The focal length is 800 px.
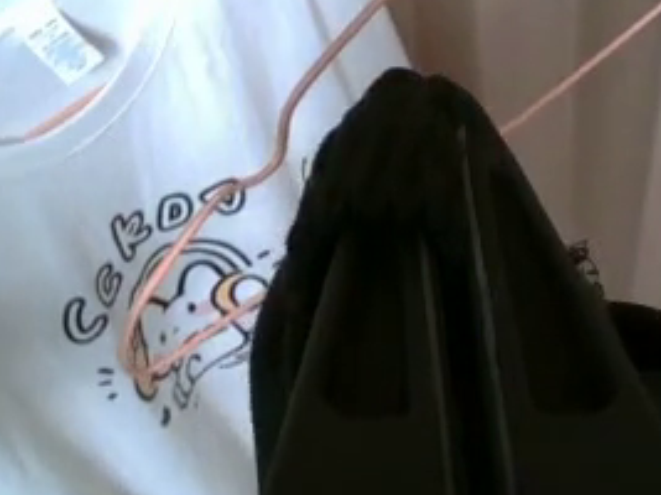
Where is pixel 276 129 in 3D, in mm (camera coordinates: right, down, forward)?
(-39, -86, 592)

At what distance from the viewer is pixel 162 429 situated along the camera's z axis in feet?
2.28

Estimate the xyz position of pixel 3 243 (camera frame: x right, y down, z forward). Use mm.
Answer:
(-197, -3, 502)

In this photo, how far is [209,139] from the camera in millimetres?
566

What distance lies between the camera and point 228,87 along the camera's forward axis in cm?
54.6

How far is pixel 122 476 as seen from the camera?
0.69 meters

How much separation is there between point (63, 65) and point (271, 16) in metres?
0.14

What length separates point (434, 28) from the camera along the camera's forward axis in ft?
2.72

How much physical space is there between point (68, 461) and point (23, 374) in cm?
10.1

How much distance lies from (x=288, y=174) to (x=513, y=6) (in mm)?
333

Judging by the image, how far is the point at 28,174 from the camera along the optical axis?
489mm

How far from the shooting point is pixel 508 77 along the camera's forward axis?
85.5 cm

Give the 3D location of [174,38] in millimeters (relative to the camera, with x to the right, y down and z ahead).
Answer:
(-97, -131, 505)

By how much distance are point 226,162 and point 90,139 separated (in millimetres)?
107

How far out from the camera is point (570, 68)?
0.85 meters

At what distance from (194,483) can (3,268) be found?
1.097 ft

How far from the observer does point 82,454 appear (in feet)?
2.11
